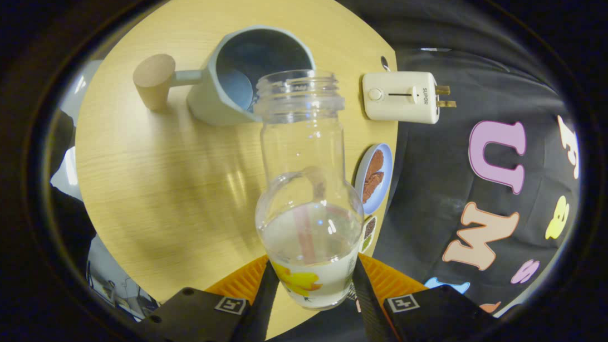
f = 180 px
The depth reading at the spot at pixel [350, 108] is 0.36 metres.
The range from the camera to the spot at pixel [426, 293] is 0.05 metres.
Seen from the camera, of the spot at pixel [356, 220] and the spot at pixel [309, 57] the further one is the spot at pixel [309, 57].
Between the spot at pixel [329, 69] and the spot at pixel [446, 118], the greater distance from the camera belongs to the spot at pixel [446, 118].
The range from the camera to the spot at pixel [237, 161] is 0.23 metres.
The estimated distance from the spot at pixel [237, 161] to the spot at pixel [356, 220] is 0.18 metres.
